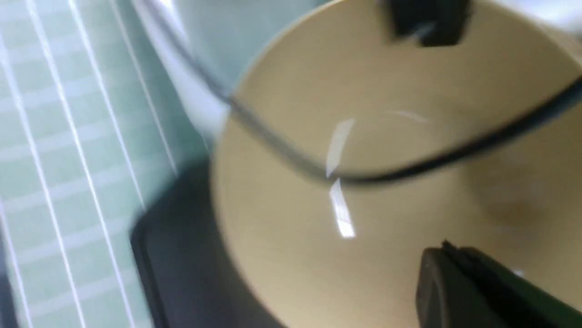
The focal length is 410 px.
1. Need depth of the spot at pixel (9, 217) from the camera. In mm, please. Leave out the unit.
383
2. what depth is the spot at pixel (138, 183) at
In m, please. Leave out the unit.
0.418
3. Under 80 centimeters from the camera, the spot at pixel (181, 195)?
Yep.
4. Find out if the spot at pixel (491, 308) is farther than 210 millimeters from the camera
Nope.
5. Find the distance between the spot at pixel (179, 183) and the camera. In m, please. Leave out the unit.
0.405
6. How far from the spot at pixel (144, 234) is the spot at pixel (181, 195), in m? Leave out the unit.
0.050
